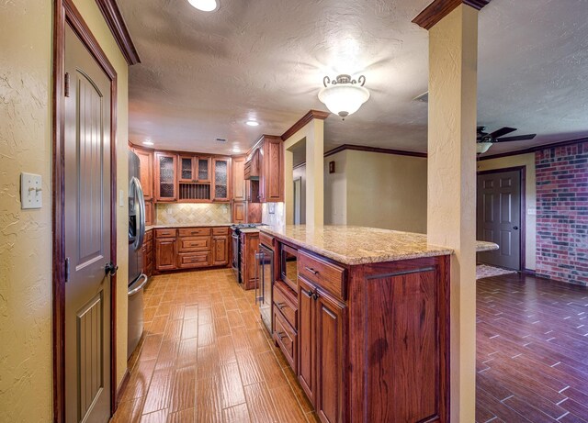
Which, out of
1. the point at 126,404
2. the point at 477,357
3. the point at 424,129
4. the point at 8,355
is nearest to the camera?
the point at 8,355

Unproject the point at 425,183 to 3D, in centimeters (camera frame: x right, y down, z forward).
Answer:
(278, -58, 530)

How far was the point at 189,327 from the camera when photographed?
2.63 meters

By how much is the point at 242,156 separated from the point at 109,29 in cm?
391

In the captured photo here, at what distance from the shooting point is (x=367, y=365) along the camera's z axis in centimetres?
117

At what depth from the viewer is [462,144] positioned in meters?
1.31

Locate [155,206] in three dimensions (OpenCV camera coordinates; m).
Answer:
(-2.77, -0.09, 5.03)

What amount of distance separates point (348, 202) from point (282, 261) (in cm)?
273

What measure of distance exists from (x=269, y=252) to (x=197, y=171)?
3.58m

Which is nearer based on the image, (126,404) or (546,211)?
(126,404)

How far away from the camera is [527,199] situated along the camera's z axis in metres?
4.88

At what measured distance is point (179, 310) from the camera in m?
3.04

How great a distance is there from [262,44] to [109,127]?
113 cm

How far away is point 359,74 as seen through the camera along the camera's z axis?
6.94ft

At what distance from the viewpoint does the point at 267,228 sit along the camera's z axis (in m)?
2.48

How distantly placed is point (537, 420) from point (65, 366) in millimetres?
2525

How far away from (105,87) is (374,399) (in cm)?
220

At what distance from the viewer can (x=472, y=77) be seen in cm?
133

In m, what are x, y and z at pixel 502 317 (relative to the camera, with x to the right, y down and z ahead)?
(2.37, 1.21, 2.86)

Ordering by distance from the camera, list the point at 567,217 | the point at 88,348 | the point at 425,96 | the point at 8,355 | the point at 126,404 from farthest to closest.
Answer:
the point at 567,217 → the point at 425,96 → the point at 126,404 → the point at 88,348 → the point at 8,355

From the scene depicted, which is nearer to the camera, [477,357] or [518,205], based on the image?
[477,357]

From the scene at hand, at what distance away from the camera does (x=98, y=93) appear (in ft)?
4.50

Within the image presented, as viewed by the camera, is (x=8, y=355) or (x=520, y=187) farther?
(x=520, y=187)
